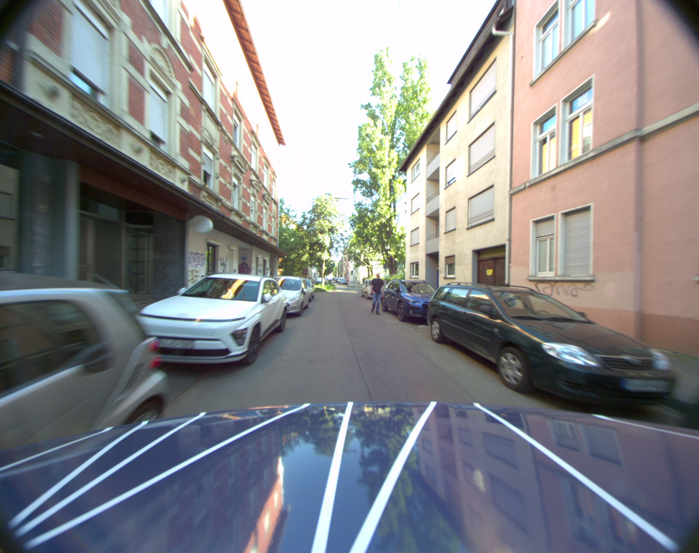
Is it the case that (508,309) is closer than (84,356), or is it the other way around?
(84,356)

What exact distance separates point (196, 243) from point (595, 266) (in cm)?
1248

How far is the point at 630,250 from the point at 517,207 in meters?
4.00

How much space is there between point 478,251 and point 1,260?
1408cm

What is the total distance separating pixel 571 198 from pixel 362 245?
3623 centimetres

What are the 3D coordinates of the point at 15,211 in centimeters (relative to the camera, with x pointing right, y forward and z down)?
(-542, 397, -109)

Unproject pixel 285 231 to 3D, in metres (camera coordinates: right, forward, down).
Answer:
(-7.99, 29.85, -5.84)

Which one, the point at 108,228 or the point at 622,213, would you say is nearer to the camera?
the point at 622,213

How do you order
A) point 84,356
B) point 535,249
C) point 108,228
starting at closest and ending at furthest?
point 84,356
point 108,228
point 535,249

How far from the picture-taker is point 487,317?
13.6ft

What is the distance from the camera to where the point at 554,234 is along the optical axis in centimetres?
771

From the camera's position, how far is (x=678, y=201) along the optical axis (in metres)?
4.96

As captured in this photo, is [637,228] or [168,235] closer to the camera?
[637,228]

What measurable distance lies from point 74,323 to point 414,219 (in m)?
21.0

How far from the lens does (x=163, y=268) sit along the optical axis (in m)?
7.63

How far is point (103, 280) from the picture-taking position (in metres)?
7.01

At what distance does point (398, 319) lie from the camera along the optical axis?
29.9ft

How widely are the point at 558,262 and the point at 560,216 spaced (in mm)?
1355

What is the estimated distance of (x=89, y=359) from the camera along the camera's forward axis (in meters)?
1.65

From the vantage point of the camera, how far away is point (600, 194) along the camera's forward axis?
20.4 feet

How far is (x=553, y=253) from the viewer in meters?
7.88

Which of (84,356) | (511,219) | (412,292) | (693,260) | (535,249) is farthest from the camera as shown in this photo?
(412,292)

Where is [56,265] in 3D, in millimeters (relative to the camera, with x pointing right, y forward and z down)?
(-5034, 4201, -238)
